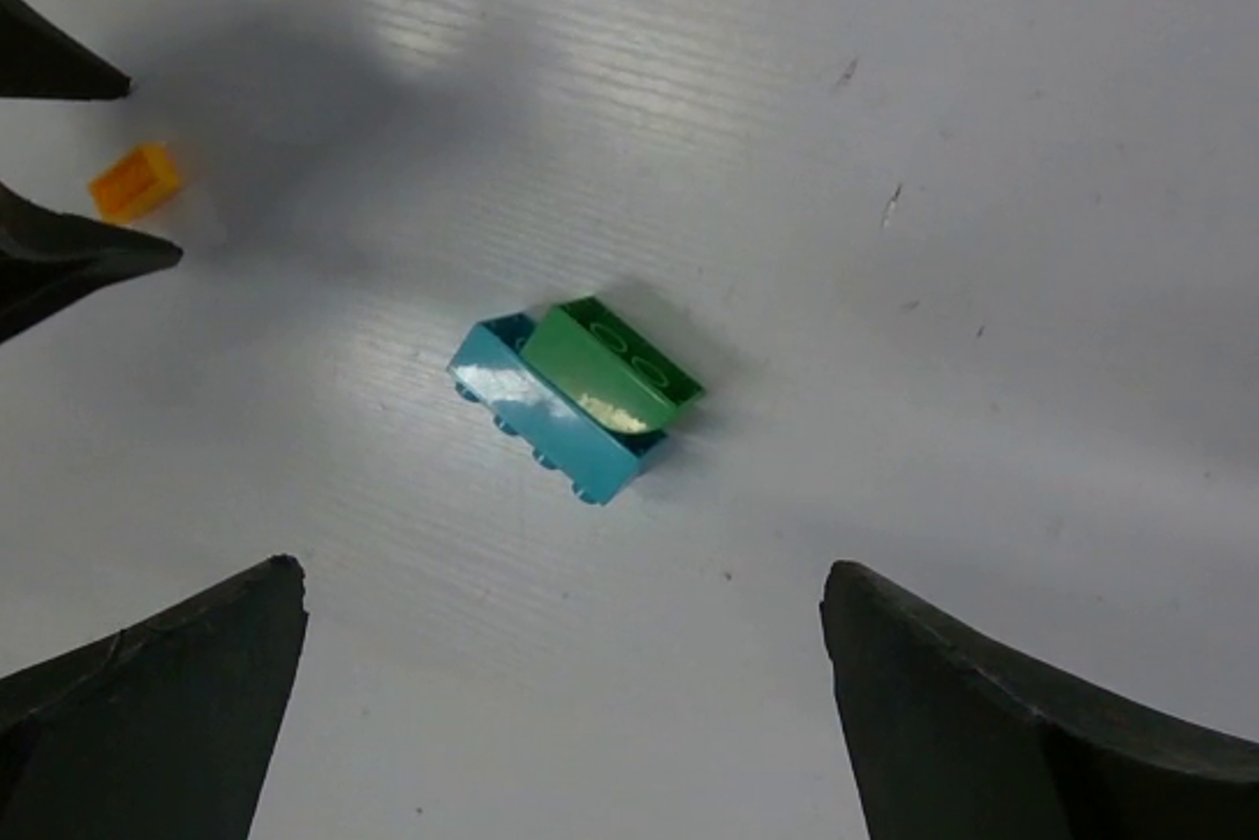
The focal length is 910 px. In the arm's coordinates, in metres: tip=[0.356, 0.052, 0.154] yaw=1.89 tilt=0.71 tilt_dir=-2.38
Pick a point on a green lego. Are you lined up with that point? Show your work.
Green lego: pixel (598, 359)
Going straight down, the gripper lands at: (741, 423)
Gap right in the picture ≈ -0.035 m
Gap up in the picture ≈ 0.021 m
Picture right, in the arm's axes = (cos(yaw), sin(yaw)) = (cos(1.89), sin(1.89)) = (-0.314, 0.949)
Picture up, in the arm's axes = (-sin(yaw), cos(yaw)) = (-0.949, -0.314)
Move = gap right × picture right + gap up × picture up = -0.035 × (-0.314, 0.949) + 0.021 × (-0.949, -0.314) = (-0.009, -0.040) m
Target = tip + move = (0.356, 0.052) + (-0.009, -0.040) = (0.347, 0.012) m
Distance to move = √((-0.009)² + (-0.040)²) = 0.041 m
Lined up (within 0.02 m)? 0.041 ≥ 0.02, so no
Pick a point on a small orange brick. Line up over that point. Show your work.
Small orange brick: pixel (144, 179)
Going straight down, the gripper lands at: (741, 423)
Gap right in the picture ≈ -0.217 m
Gap up in the picture ≈ 0.076 m
Picture right, in the arm's axes = (cos(yaw), sin(yaw)) = (cos(1.89), sin(1.89)) = (-0.314, 0.949)
Picture up, in the arm's axes = (-sin(yaw), cos(yaw)) = (-0.949, -0.314)
Move = gap right × picture right + gap up × picture up = -0.217 × (-0.314, 0.949) + 0.076 × (-0.949, -0.314) = (-0.004, -0.230) m
Target = tip + move = (0.356, 0.052) + (-0.004, -0.230) = (0.352, -0.178) m
Distance to move = √((-0.004)² + (-0.230)²) = 0.230 m
Lined up before moving (within 0.02 m)? 0.230 ≥ 0.02, so no
